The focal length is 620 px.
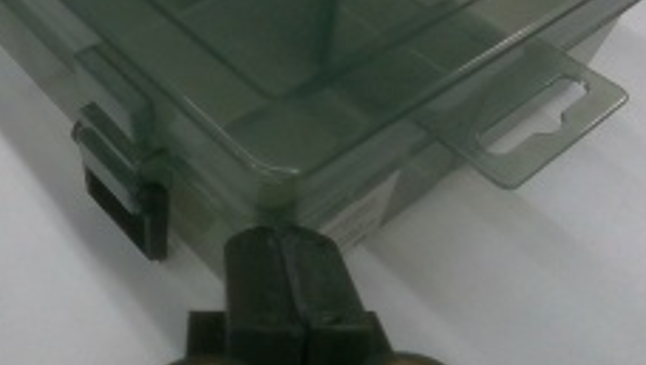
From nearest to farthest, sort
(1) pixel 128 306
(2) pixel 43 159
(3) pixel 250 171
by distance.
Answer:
(3) pixel 250 171, (1) pixel 128 306, (2) pixel 43 159

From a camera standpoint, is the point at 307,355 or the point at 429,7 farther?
the point at 429,7

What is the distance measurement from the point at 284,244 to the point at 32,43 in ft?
0.338

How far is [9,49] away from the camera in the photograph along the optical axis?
17.3 centimetres

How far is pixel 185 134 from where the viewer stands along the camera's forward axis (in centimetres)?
11.3

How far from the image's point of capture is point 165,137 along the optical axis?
0.117 m

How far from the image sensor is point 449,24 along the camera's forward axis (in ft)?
0.444

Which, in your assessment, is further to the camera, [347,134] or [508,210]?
[508,210]

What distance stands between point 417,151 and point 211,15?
51 millimetres

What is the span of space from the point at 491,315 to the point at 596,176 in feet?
0.185

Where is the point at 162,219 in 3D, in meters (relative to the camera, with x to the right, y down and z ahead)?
(-0.034, 0.008, 0.127)

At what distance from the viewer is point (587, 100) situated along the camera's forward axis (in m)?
0.140

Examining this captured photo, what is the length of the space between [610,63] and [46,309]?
0.181 meters

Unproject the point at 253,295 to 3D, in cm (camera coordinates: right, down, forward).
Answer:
(-0.9, 1.5, 8.1)

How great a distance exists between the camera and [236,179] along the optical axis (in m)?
0.107

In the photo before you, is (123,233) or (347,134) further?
(123,233)

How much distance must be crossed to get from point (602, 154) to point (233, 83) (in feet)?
0.378

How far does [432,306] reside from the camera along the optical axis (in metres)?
0.146

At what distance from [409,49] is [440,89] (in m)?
0.013

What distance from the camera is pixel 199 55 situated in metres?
0.121

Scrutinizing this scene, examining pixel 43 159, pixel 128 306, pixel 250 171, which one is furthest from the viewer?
pixel 43 159

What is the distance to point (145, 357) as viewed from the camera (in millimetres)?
127

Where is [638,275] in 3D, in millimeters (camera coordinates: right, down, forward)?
(75, 23, 161)
